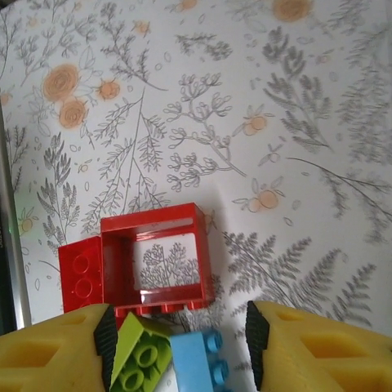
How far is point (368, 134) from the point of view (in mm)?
214

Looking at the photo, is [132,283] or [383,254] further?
[132,283]

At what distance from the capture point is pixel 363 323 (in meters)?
0.18

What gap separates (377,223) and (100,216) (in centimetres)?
18.9

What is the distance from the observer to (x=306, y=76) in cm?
23.7

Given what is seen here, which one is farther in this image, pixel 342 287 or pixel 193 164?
pixel 193 164

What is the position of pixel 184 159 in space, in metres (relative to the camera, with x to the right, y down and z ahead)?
(-0.009, -0.027, 0.240)

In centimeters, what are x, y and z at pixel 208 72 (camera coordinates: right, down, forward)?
(1.0, -10.0, 25.7)

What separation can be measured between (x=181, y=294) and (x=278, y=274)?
6.4 centimetres

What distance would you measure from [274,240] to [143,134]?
13.0 centimetres

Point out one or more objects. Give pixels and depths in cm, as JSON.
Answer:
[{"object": "red frame brick", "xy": [152, 223], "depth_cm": 19.7}, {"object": "light blue brick", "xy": [196, 362], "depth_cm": 16.9}, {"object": "tilted lime brick", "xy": [142, 359], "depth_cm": 18.5}]

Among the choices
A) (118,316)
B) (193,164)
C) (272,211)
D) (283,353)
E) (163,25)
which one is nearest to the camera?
(283,353)

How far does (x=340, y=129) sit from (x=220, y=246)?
11.4 centimetres

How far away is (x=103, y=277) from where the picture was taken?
0.20m

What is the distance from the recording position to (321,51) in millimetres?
239

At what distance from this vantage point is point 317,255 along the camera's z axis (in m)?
0.20

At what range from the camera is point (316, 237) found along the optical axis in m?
0.20

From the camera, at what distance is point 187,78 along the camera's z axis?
26.0 centimetres
